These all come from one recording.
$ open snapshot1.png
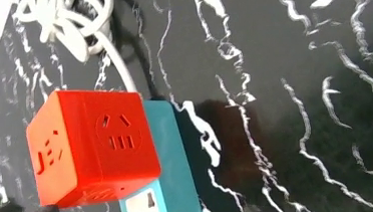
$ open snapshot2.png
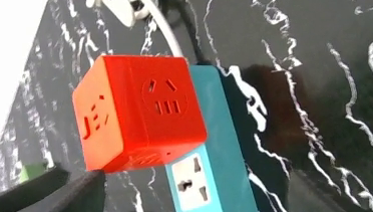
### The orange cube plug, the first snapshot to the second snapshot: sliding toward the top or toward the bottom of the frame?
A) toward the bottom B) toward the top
B

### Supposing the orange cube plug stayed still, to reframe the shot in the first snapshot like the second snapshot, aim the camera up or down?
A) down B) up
A

